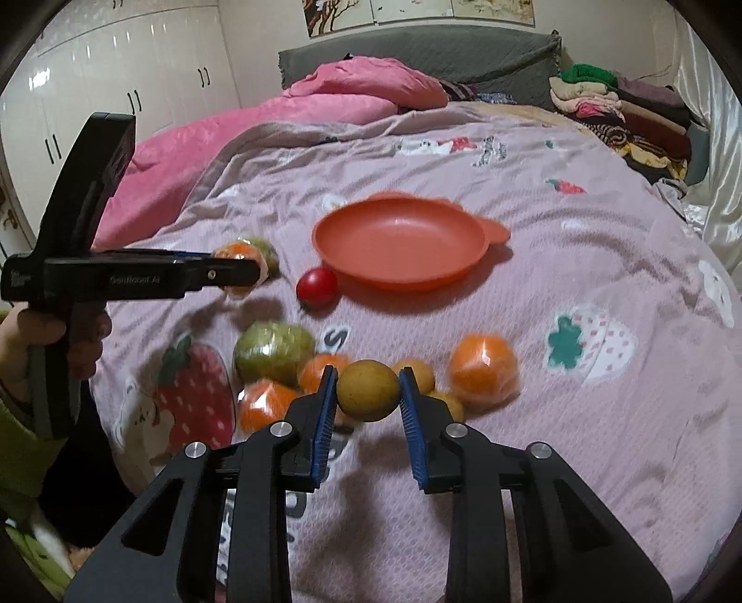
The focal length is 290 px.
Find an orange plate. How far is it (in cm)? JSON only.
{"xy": [395, 241], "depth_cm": 25.5}
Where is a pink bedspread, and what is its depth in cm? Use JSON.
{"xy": [359, 91], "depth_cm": 75.4}
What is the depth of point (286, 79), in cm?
171.3
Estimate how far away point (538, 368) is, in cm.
14.1
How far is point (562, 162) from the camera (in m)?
0.377
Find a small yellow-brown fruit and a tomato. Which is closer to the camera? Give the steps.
Small yellow-brown fruit: at (367, 386), depth ≈ 10.3 cm
Tomato: at (318, 290), depth ≈ 20.5 cm
Depths: 10.3 < 20.5
Answer: small yellow-brown fruit
